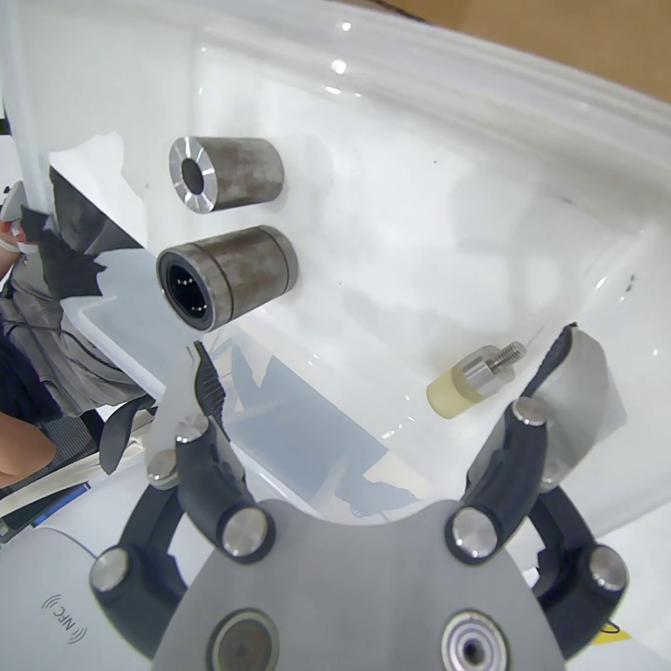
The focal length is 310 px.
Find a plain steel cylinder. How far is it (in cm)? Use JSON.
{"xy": [215, 173], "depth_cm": 15.4}
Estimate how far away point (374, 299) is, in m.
0.198
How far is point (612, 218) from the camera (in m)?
0.121
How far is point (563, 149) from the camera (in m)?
0.118
